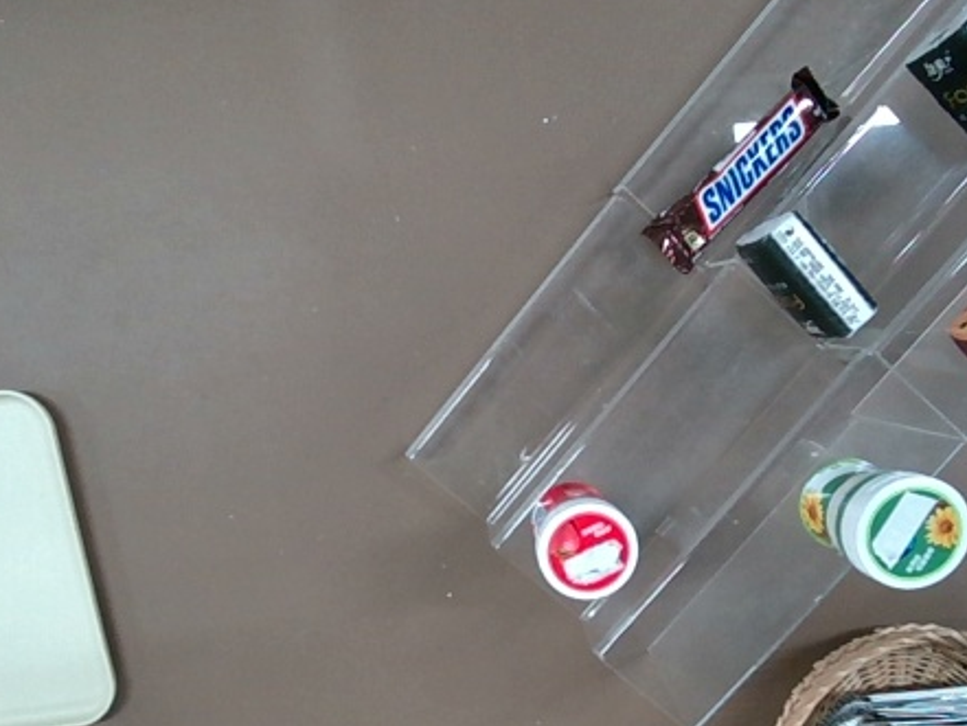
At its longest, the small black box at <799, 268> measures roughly 0.072 metres.
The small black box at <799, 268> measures 0.037 metres across.
